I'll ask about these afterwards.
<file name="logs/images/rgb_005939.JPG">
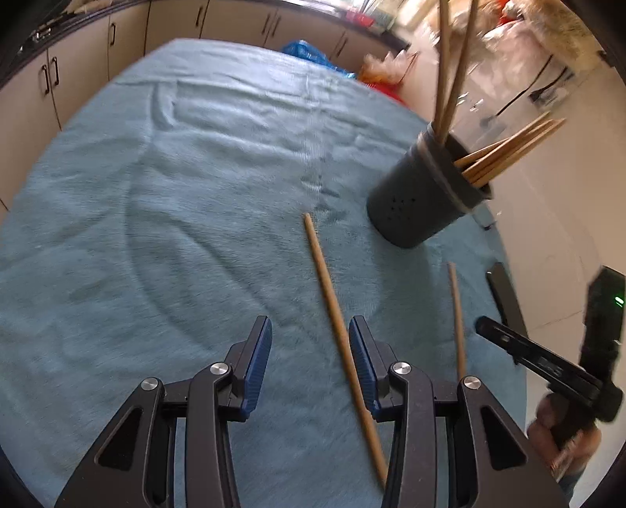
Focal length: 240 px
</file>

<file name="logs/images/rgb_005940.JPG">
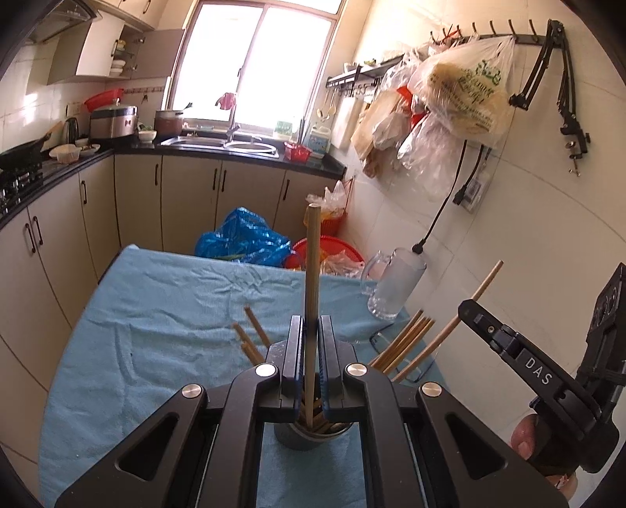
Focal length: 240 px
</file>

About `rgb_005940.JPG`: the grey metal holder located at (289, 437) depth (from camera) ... 23 cm
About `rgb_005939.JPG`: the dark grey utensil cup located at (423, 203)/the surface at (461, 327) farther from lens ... the surface at (461, 327)
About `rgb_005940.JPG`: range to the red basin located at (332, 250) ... 101 cm
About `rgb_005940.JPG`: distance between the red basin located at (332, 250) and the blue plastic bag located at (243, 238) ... 37 cm
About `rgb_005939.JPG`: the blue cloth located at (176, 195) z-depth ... 15 cm
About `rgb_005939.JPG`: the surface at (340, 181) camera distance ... 23 cm
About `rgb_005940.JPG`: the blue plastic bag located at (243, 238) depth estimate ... 86 cm
